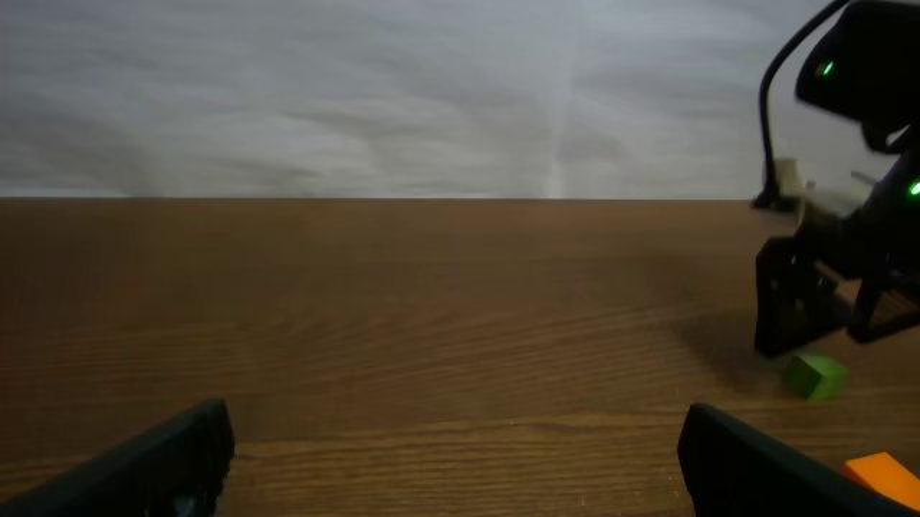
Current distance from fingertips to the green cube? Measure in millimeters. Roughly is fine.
378 mm away.
